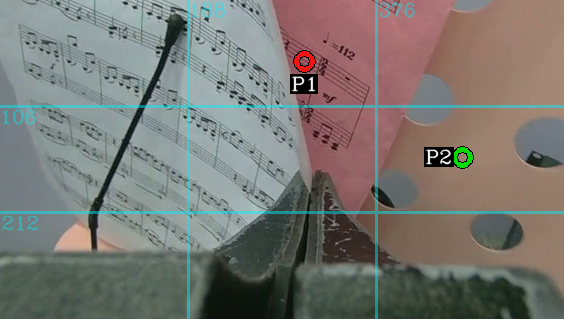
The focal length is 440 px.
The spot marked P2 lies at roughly 15.3 cm from the camera.
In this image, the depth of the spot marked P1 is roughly 15.1 cm.
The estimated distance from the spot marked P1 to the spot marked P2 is 6.7 cm.
